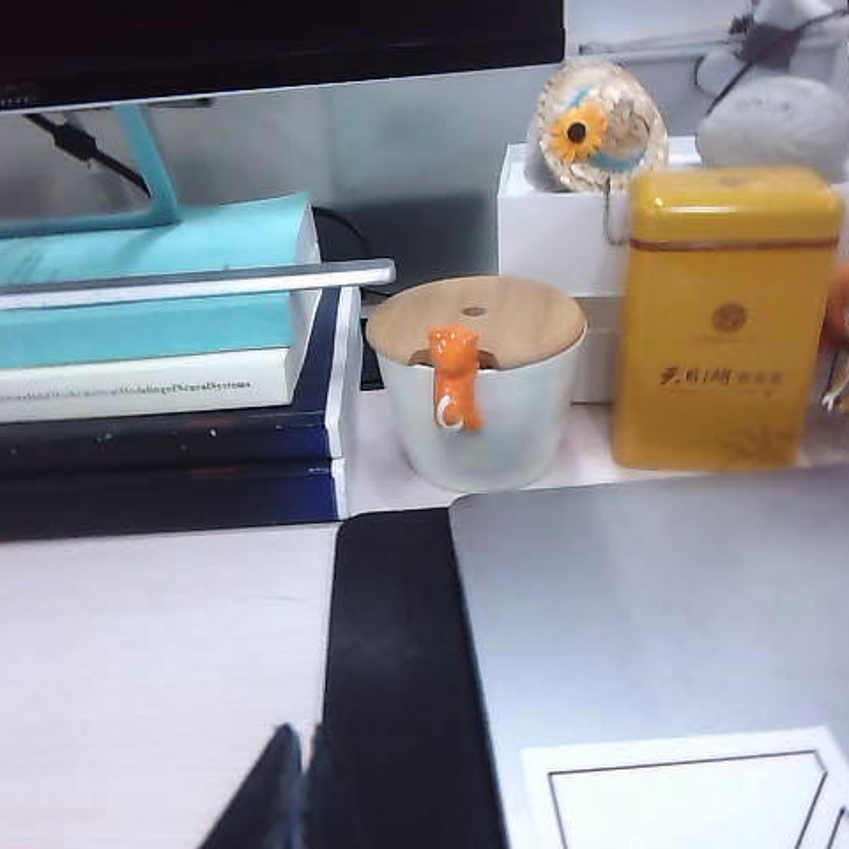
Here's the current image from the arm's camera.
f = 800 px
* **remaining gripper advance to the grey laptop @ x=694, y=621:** 14 centimetres
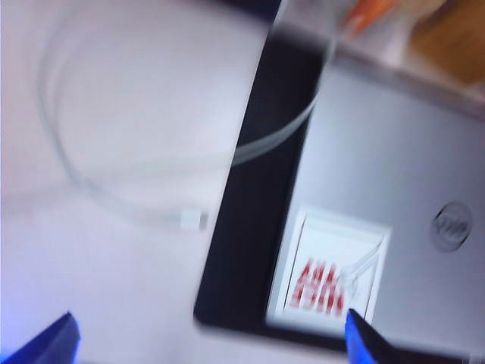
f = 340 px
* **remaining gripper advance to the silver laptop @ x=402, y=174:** 22 centimetres
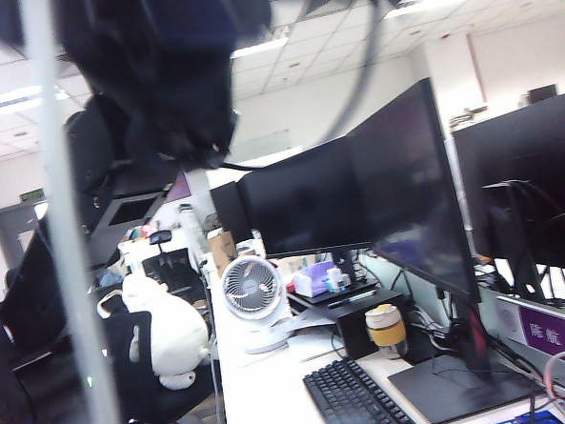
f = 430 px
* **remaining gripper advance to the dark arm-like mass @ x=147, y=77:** 9 centimetres
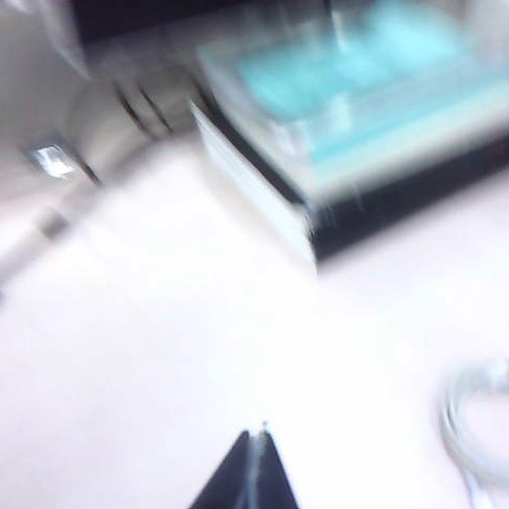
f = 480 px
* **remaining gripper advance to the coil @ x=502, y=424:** 17 centimetres
